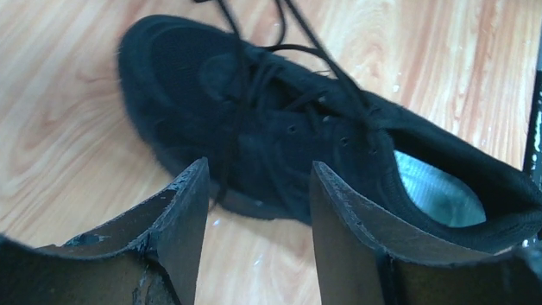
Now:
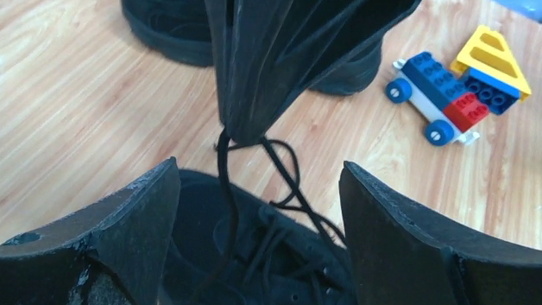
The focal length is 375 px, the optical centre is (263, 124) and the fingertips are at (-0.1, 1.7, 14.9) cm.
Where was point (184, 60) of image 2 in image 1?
out of view
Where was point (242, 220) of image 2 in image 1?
[231, 61]
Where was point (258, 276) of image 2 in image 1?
[252, 112]
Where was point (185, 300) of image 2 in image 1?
[179, 146]
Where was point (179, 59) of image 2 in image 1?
out of view
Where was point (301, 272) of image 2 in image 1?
[297, 104]
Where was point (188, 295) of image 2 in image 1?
[181, 141]
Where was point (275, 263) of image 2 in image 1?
[269, 98]
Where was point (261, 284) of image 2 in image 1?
[255, 120]
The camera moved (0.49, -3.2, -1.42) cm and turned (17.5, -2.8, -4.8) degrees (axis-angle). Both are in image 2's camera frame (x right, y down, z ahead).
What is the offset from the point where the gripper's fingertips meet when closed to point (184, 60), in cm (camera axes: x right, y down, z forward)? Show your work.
In image 1: out of view, so can't triangulate
Estimated depth ≈ 38.9 cm
Right of the camera = (x − centre x) × depth / focal length = (184 − 263) × 38.9 / 375 = -8.2 cm
Down from the camera = (y − centre y) × depth / focal length = (60 − 124) × 38.9 / 375 = -6.6 cm
From the fingertips = (right, down, depth) − fingertips = (-8.2, -6.6, 38.9) − (-0.1, 1.7, 14.9) = (-8.1, -8.3, 24.0) cm
Between the fingers? no
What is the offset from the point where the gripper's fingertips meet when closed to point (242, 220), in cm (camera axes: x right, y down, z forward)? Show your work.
In image 1: (231, 61)
Lens distortion: small
Corrected for the turn = (231, 61) rotated by (-17.5, 2.8, 4.8) degrees = (250, 175)
Disparity in y = 175 − 220 = -45 px
Pixels from centre = 175 − 124 = 51 px
Depth = (focal length × move down − pixels from centre × move ahead) / disparity = (375 × (-3.2) − 51 × (-1.42)) / (-45) = (-1200 − (-72.42)) / (-45) = -1127.58 / (-45) = 25.1 cm
Right of the camera = (x − centre x) × depth / focal length = (242 − 263) × 25.1 / 375 = -1.4 cm
Down from the camera = (y − centre y) × depth / focal length = (220 − 124) × 25.1 / 375 = 6.4 cm
From the fingertips = (right, down, depth) − fingertips = (-1.4, 6.4, 25.1) − (-0.1, 1.7, 14.9) = (-1.3, 4.7, 10.2) cm
Between the fingers? no
